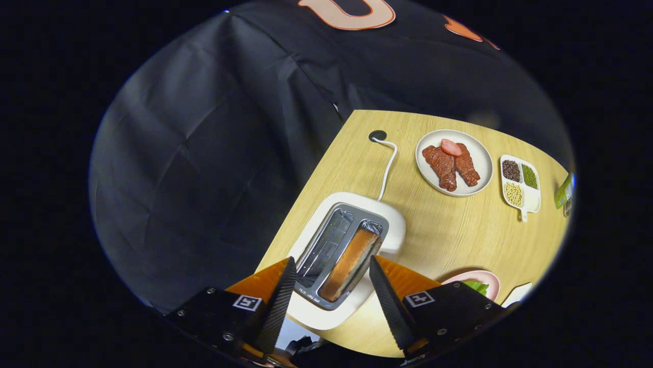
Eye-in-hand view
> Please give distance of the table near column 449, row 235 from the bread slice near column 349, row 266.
~23.5 cm
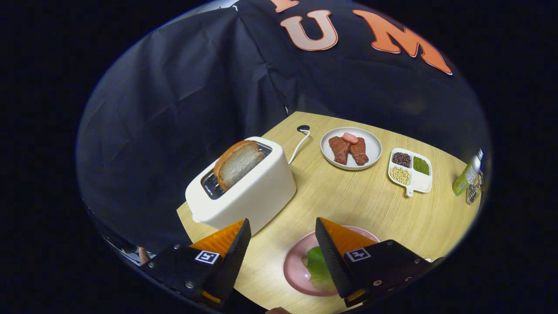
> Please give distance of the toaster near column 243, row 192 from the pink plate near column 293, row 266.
~20.2 cm
